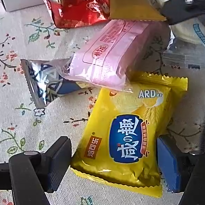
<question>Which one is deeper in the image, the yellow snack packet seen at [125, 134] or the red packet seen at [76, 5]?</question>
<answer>red packet</answer>
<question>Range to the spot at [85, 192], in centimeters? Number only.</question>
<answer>16.7</answer>
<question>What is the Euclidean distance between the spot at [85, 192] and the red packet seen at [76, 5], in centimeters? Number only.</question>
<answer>15.2</answer>
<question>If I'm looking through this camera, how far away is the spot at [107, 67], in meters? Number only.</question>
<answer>0.160</answer>
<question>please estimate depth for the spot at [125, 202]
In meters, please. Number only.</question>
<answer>0.164</answer>
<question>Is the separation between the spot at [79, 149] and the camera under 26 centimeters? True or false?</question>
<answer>True.</answer>
